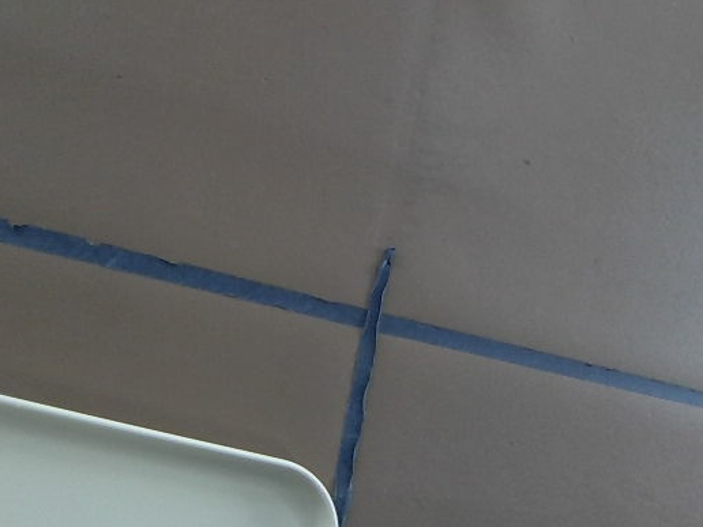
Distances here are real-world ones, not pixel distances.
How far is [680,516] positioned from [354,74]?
12.39 inches

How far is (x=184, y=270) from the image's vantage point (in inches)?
11.21

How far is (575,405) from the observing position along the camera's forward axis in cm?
35.3

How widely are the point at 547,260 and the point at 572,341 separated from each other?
0.048 metres

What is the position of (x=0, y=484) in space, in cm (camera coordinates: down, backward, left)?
(8.6, -24.4, 13.6)

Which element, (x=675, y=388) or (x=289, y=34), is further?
(x=675, y=388)

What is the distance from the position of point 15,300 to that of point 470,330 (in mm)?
215

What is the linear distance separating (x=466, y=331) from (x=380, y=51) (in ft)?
0.513

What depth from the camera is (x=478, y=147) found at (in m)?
0.354

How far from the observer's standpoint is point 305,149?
0.316 metres

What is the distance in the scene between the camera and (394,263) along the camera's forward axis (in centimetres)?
32.4

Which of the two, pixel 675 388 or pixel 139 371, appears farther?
pixel 675 388

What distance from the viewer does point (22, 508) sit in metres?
0.246

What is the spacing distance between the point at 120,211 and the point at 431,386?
0.561 ft

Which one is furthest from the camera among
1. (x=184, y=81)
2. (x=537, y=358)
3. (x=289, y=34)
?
(x=537, y=358)

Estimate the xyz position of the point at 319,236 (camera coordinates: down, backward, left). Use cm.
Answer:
(-1.3, -31.1, 1.6)

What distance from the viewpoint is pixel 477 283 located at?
13.42 inches

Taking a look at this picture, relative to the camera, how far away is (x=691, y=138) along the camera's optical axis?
0.419 m

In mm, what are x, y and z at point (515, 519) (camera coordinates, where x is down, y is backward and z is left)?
(133, -328, -85)

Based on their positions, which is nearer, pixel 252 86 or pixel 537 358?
pixel 252 86

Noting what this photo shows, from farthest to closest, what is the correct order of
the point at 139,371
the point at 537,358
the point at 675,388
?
the point at 675,388
the point at 537,358
the point at 139,371

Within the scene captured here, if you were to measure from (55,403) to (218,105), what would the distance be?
151 mm

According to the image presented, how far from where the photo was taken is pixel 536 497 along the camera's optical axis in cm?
33.4
